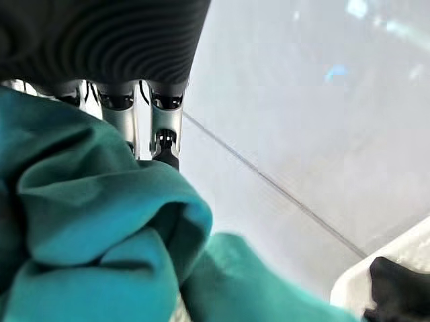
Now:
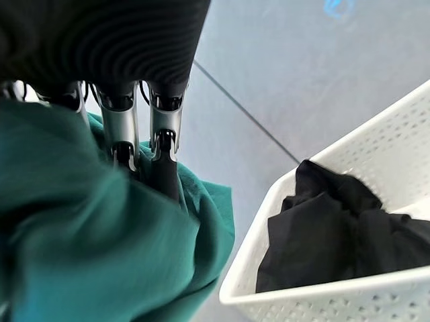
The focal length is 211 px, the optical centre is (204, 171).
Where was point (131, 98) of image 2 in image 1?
on the gripper
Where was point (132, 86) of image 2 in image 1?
on the gripper
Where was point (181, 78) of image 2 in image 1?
on the gripper
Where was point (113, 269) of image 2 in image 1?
out of view
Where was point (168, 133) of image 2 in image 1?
on the gripper
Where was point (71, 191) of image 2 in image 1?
on the gripper
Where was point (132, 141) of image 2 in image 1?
on the gripper
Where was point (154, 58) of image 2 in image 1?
on the gripper
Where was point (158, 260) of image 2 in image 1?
out of view
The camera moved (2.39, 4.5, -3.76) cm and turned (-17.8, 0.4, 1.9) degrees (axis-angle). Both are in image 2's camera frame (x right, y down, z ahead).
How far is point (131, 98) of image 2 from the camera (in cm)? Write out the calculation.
In image 1: it moves with the camera, so can't triangulate
Depth ≈ 8.1 cm
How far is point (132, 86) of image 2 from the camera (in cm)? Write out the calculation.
In image 1: it moves with the camera, so can't triangulate
Depth ≈ 7.8 cm
